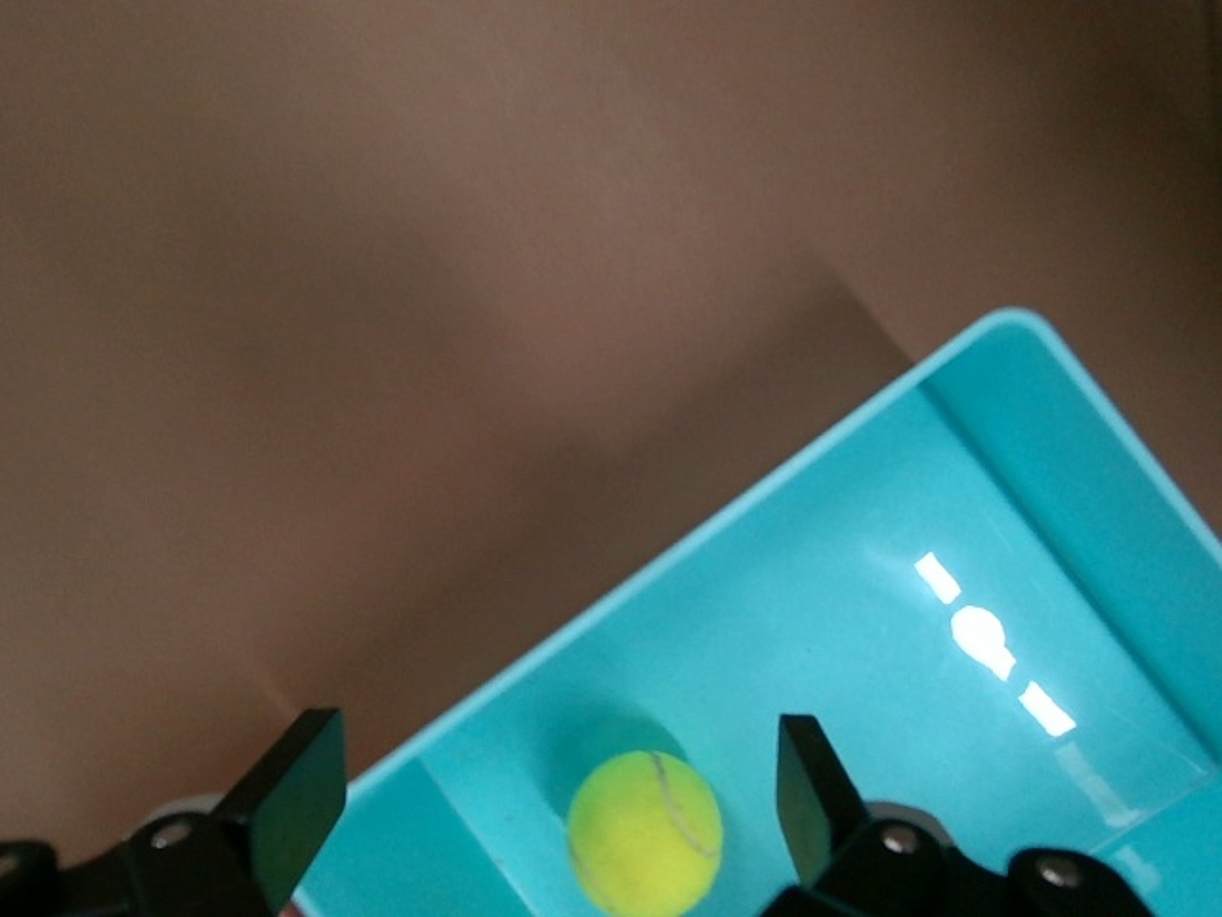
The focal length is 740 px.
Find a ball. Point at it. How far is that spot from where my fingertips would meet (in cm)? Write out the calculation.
Where the fingertips would meet: pixel (567, 730), depth ≈ 16.4 cm
Ball: pixel (646, 833), depth ≈ 27.6 cm
Forward = object depth − fingertip depth = 27.6 − 16.4 = 11.2 cm
Right of the fingertips ≈ 2.2 cm
Down from the fingertips ≈ 8.0 cm
Total distance = √(forward² + right² + down²) = √(11.2² + 2.2² + 8.0²) = 13.9 cm
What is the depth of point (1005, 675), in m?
0.318
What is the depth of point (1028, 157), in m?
0.308
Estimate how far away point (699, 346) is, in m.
0.326
